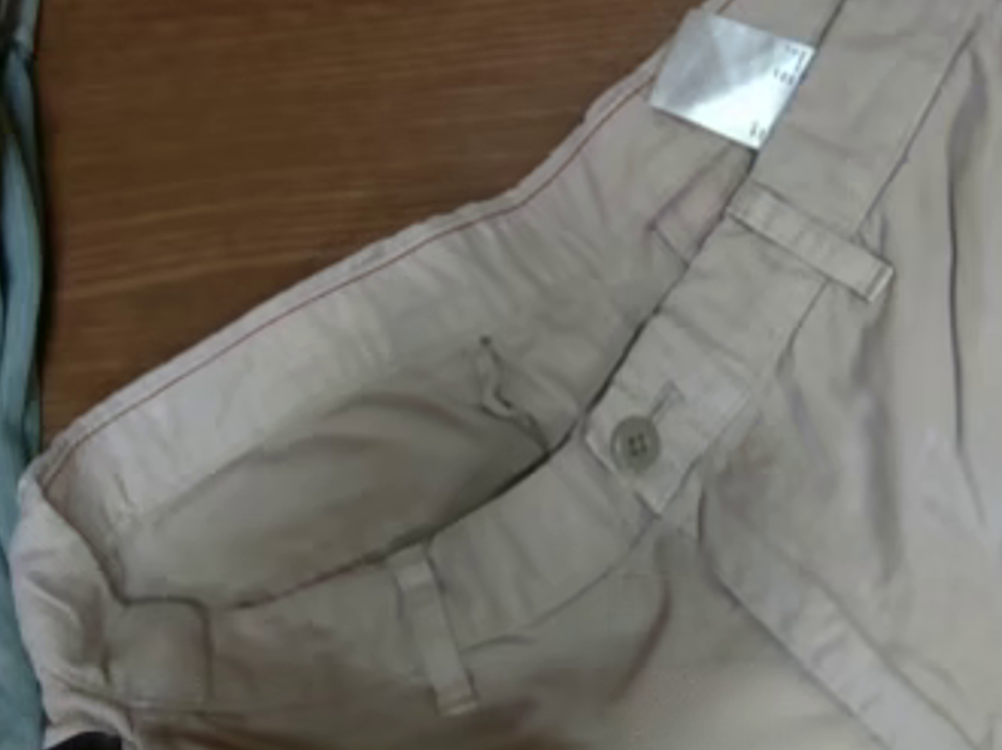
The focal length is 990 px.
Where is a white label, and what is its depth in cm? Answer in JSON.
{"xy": [730, 74], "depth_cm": 32.4}
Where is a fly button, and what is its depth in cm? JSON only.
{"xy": [636, 438], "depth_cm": 32.8}
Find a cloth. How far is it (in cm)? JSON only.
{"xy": [924, 453], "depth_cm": 32.4}
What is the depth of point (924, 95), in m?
0.321
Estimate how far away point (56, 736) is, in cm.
30.9
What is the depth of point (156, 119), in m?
0.334
